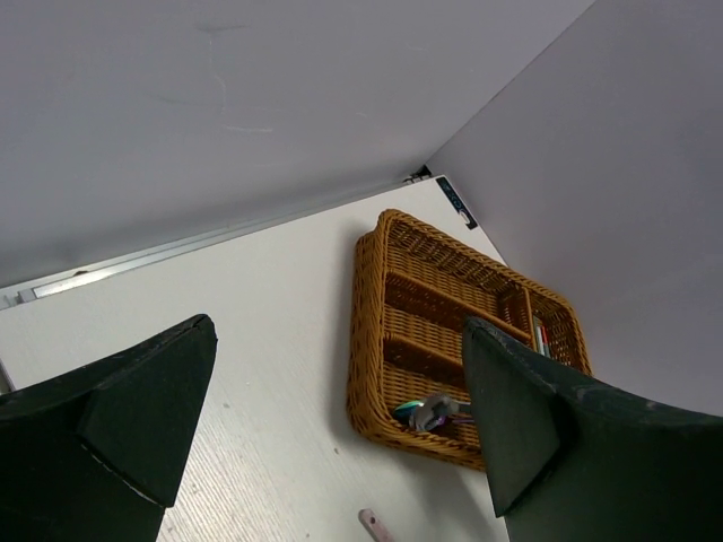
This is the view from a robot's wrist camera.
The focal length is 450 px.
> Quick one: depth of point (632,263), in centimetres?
66
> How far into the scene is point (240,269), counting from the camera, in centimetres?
48
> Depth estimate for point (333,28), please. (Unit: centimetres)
34
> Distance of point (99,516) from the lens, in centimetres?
8
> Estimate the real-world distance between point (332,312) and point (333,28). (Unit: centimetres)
30
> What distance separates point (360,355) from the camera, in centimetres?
48
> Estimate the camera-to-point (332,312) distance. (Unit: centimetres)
52
